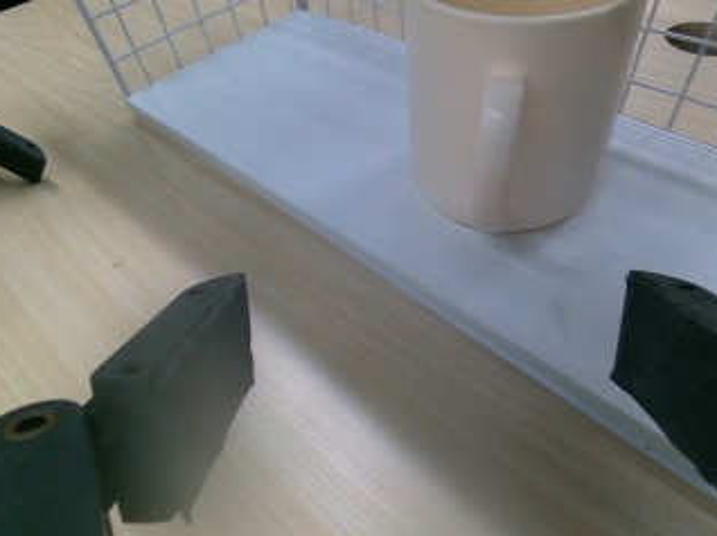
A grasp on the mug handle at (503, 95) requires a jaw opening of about 1.2 cm.
